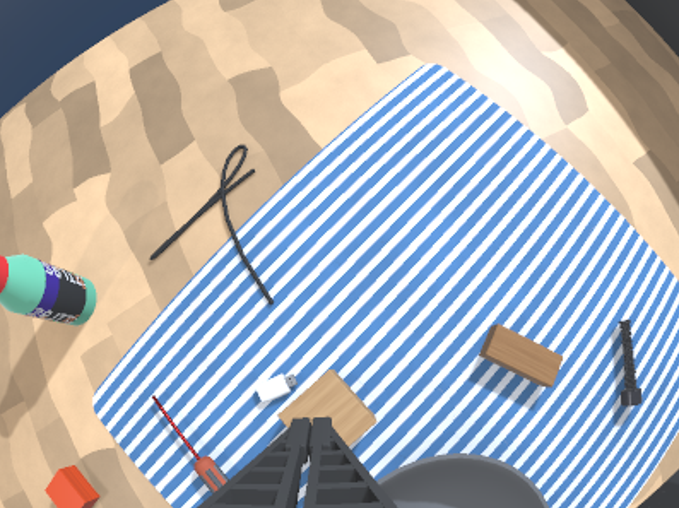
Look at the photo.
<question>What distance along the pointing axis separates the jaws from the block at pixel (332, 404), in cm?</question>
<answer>9.0 centimeters</answer>
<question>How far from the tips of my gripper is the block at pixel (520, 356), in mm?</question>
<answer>180 millimeters</answer>
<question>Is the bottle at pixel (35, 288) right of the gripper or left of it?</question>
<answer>Left</answer>
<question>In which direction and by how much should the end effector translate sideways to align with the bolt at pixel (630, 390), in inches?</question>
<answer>Right: 9.6 inches</answer>
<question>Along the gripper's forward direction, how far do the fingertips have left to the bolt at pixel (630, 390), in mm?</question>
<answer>104 millimeters</answer>
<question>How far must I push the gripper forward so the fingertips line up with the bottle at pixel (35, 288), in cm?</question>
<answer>8.9 centimeters</answer>
